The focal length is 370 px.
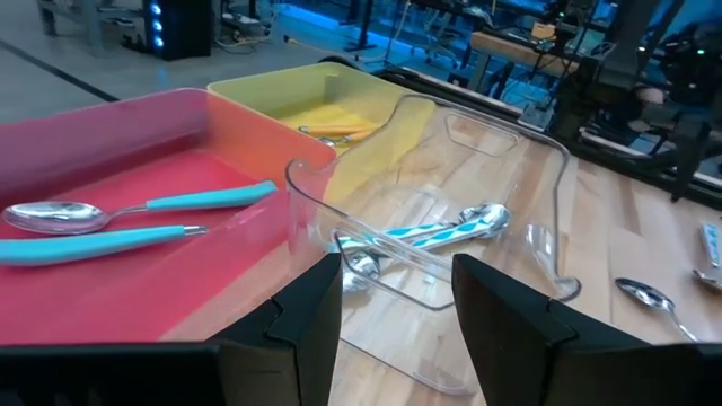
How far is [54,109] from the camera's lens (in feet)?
5.96

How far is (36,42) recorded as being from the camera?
2454 mm

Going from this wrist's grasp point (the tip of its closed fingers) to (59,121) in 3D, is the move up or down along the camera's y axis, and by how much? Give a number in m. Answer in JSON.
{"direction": "up", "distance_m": 0.086}

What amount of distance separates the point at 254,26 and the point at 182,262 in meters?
3.89

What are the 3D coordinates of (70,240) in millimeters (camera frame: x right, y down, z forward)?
(-197, 23, 242)

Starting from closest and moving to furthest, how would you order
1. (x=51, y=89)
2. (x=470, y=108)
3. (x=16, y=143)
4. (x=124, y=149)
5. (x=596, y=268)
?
(x=16, y=143), (x=124, y=149), (x=596, y=268), (x=470, y=108), (x=51, y=89)

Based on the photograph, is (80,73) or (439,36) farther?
(439,36)

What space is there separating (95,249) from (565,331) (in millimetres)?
285

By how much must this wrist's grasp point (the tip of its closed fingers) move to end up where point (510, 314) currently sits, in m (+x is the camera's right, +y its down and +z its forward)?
(0.019, 0.002, -0.038)

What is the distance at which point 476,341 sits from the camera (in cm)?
8.8

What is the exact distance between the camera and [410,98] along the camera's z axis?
0.41m

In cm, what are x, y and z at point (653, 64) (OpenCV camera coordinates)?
(155.6, -76.4, 194.7)

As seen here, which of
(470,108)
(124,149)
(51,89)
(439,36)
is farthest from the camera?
(439,36)

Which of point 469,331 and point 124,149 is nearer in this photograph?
point 469,331

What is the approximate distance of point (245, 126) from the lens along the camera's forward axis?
35.8 centimetres

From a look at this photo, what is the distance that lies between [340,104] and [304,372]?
0.55 metres

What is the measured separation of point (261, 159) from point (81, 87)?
93.34 inches

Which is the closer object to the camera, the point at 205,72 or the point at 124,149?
the point at 124,149

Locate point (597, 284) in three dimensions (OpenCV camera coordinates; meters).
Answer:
(0.227, 0.076, 0.353)

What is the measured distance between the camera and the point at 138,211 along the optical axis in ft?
0.96

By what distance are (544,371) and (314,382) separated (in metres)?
0.04

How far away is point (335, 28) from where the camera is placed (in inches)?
163.35

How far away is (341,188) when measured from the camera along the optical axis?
0.36 metres

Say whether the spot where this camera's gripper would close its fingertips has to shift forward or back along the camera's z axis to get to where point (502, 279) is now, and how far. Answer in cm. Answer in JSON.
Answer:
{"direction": "back", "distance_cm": 2.4}

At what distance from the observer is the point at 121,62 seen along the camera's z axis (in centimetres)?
247.7

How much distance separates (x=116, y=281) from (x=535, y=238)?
0.39m

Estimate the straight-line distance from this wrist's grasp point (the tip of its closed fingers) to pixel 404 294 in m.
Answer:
0.19
